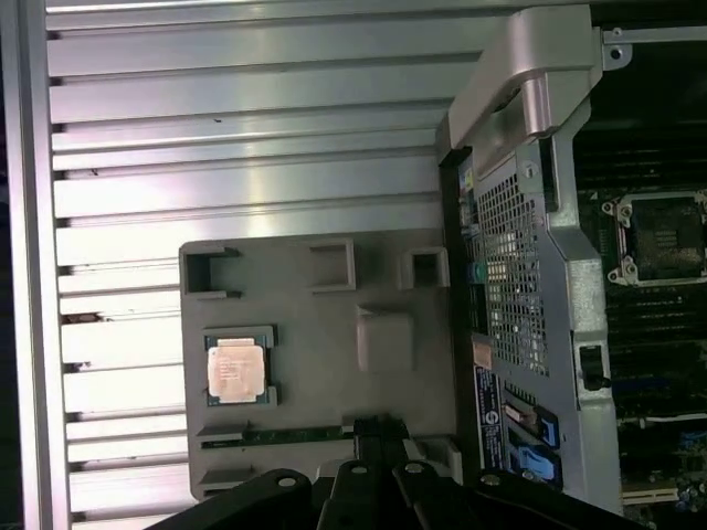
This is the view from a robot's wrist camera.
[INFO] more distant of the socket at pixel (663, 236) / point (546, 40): The socket at pixel (663, 236)
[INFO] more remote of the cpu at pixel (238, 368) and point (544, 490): The cpu at pixel (238, 368)
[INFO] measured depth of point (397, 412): 35 cm
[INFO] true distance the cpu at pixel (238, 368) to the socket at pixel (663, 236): 36 cm
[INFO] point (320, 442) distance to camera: 33 cm
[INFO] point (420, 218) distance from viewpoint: 36 cm
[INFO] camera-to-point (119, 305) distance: 36 cm
